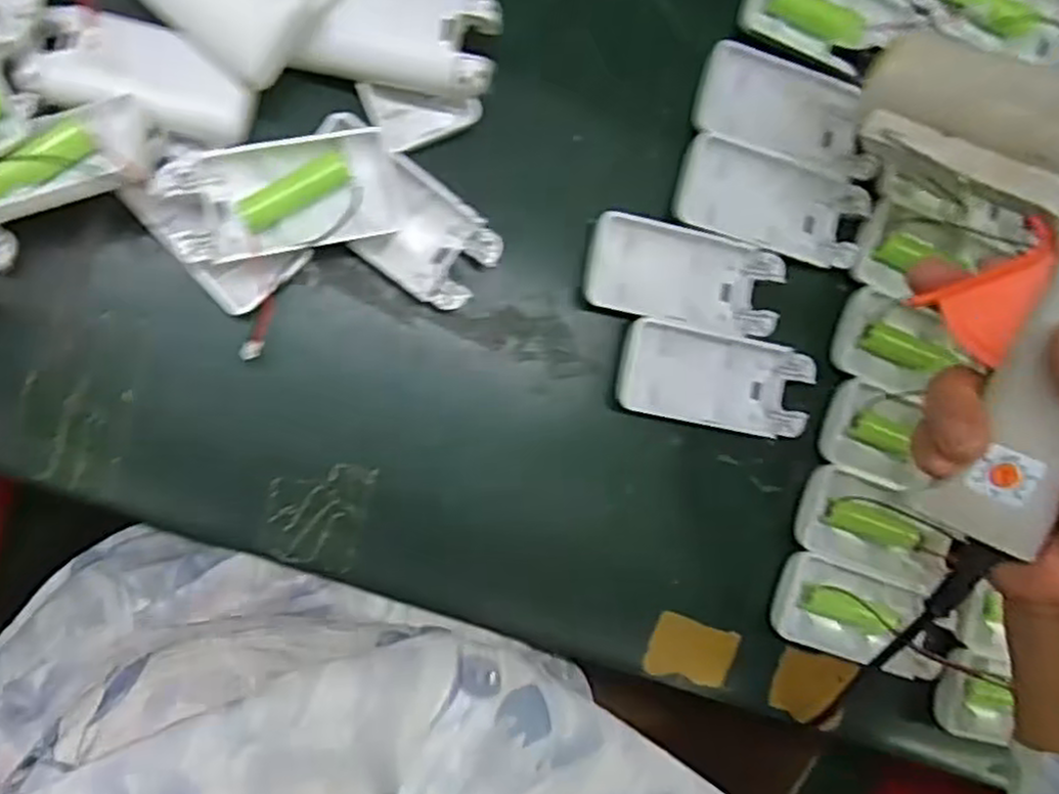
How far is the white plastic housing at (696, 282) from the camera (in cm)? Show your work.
Edge pixels: (590, 239), (785, 282)
Real size ≈ 9.5 cm
Size in the image = √((785 − 590)² + (282 − 239)²) = 200 px
Focal length ≈ 760 px
Depth = focal length × real size / size in the image = 760 × 9.5 / 200 = 36.1 cm
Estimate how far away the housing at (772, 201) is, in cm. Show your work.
Edge pixels: (679, 172), (857, 230)
Real size ≈ 9.2 cm
Size in the image = √((857 − 679)² + (230 − 172)²) = 187 px
Depth = focal length × real size / size in the image = 760 × 9.2 / 187 = 37.4 cm
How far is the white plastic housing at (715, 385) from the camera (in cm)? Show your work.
Edge pixels: (616, 378), (809, 415)
Real size ≈ 9.5 cm
Size in the image = √((809 − 616)² + (415 − 378)²) = 197 px
Depth = focal length × real size / size in the image = 760 × 9.5 / 197 = 36.6 cm
